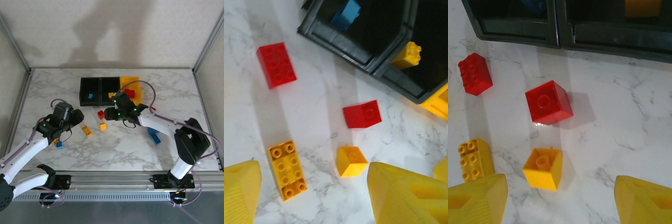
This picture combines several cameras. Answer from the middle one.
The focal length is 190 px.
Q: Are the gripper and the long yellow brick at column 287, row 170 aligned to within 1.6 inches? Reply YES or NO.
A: NO
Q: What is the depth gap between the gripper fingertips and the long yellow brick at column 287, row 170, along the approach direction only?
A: About 0.083 meters along the axis.
